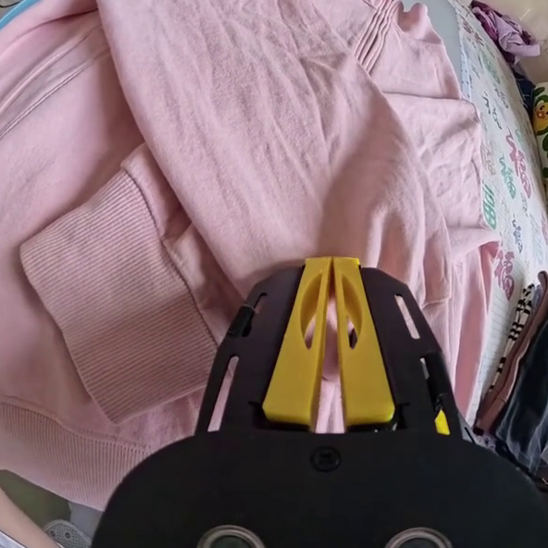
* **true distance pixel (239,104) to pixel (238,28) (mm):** 80
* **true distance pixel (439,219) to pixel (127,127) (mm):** 212
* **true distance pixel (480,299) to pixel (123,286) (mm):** 334
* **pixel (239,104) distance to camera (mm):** 132
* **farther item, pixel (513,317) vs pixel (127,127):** pixel (513,317)
